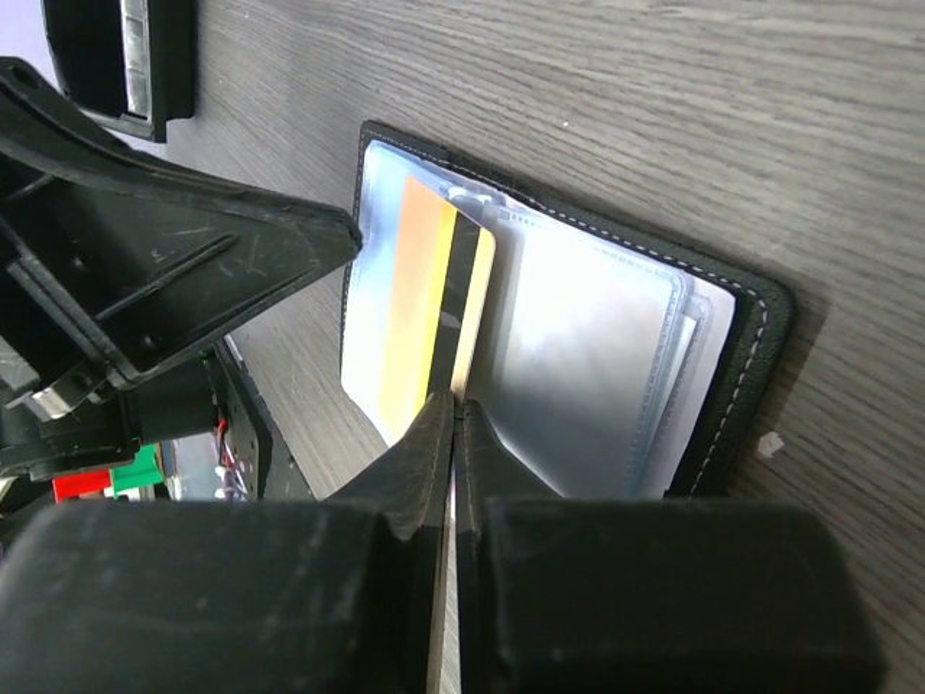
**If the right half of the photo were blacked out, could you still see the part of the card holder near [749, 347]?**
no

**If this photo were flipped top to bottom, which half would the wallet near [614, 350] appear in, left or right?**
right

